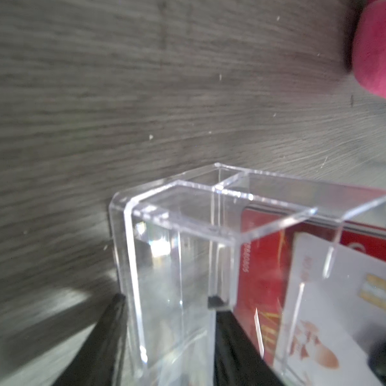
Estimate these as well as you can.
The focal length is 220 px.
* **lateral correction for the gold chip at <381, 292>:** Right
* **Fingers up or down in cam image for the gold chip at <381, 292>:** Up
